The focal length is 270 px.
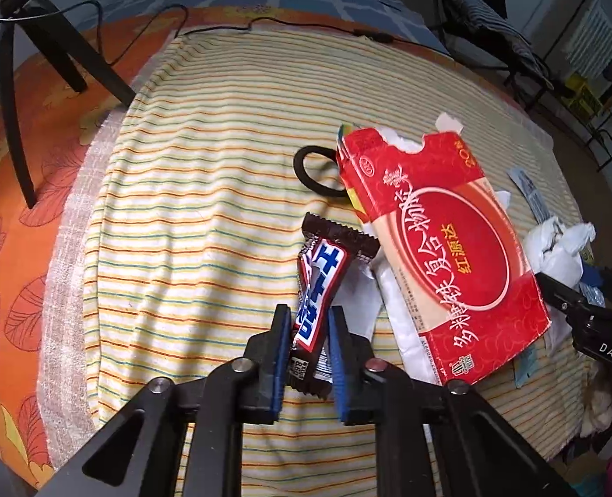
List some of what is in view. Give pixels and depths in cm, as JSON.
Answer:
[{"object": "white packet", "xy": [406, 332], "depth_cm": 13.5}, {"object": "yellow striped cloth", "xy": [201, 213], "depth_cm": 14.3}, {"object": "single chocolate bar wrapper", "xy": [321, 292], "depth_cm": 11.7}]

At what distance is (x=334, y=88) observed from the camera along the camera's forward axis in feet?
0.683

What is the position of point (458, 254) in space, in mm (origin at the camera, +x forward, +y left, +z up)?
(118, -75, -3)

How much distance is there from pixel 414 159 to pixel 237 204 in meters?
0.102

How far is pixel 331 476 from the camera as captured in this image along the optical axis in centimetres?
10.5

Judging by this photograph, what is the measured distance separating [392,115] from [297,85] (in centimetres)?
8.6

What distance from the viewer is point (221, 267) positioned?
13.3 cm

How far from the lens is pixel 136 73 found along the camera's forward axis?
7.86 inches

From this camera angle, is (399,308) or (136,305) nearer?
(136,305)

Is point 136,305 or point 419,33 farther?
point 419,33

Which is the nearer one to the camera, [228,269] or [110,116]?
[228,269]

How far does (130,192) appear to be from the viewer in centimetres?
14.2

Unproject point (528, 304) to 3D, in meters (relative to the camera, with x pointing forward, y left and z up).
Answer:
(0.108, -0.121, -0.031)

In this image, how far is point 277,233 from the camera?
14.8 cm

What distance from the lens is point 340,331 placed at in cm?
9.8

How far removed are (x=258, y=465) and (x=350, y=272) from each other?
116 mm

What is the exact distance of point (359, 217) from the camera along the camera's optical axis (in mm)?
148

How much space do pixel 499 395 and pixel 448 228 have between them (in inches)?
5.34
